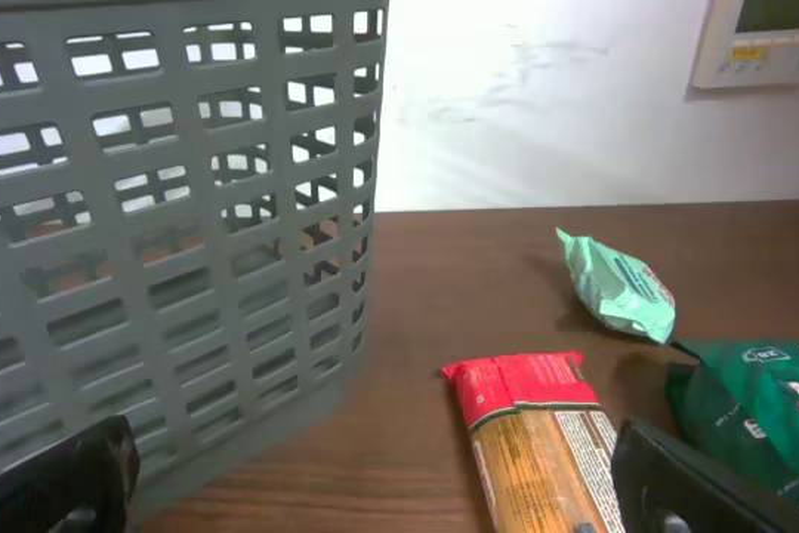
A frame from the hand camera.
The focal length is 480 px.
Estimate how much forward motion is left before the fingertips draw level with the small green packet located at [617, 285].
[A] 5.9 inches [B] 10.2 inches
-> B
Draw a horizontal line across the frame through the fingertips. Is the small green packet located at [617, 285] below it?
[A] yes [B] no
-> B
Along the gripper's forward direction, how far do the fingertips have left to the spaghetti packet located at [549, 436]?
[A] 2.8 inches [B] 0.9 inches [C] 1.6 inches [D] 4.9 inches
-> D
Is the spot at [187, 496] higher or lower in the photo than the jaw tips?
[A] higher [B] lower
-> B
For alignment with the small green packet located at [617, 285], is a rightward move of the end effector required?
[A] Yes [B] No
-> A
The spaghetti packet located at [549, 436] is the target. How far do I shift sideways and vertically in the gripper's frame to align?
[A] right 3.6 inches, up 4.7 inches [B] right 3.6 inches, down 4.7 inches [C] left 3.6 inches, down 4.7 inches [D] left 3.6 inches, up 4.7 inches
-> B
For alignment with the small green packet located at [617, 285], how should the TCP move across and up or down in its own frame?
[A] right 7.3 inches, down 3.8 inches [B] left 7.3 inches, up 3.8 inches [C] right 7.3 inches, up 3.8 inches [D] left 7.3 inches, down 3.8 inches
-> A
